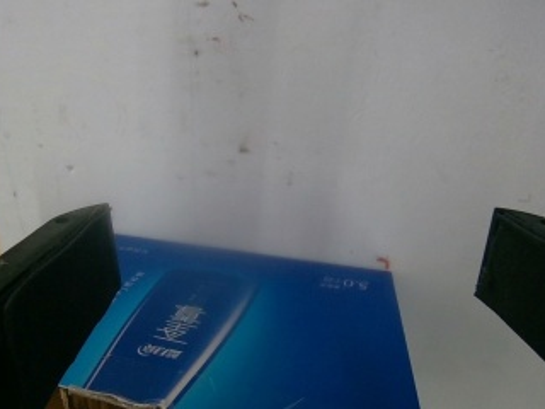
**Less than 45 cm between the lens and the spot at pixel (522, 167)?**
Yes

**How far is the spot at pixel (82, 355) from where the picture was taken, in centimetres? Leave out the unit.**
17.4

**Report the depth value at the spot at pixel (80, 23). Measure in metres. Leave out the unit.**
0.269

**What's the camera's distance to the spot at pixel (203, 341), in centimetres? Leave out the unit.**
19.2

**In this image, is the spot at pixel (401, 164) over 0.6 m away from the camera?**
No

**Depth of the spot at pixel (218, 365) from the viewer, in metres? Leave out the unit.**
0.176

